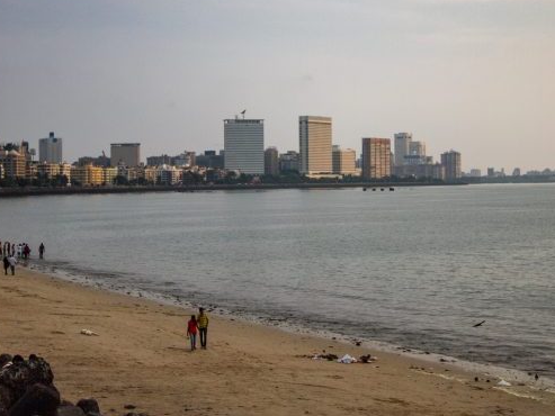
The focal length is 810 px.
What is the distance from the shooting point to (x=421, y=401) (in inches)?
639

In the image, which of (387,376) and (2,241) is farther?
(2,241)

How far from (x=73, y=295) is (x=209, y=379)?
1743 cm

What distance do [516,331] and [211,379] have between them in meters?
12.7

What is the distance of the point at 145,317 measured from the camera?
27373mm

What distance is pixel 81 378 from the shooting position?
16.3 m

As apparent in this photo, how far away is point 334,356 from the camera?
21.1 meters

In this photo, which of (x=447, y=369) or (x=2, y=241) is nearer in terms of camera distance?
(x=447, y=369)

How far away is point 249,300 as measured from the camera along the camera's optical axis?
34679 mm

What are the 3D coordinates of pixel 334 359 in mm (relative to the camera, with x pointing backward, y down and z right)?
(-20736, 3861, 1477)

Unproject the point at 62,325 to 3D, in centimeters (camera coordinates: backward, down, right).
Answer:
(-2404, 343, -628)

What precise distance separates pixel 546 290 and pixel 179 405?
25.6 meters

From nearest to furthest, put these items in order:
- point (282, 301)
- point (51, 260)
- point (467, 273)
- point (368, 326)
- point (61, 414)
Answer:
point (61, 414)
point (368, 326)
point (282, 301)
point (467, 273)
point (51, 260)

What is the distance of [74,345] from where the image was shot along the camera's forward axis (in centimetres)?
2037

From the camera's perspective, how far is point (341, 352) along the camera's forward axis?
875 inches

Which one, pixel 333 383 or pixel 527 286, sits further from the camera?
pixel 527 286

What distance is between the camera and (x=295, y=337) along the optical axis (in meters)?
24.8

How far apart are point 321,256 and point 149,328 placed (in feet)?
99.2

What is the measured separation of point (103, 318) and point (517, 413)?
48.3 feet

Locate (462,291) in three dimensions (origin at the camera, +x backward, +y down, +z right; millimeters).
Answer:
(-35993, 3750, 8278)

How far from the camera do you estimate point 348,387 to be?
17.3 m

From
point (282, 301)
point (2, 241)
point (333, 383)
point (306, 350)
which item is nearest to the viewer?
point (333, 383)

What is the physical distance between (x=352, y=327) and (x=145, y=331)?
23.5 ft
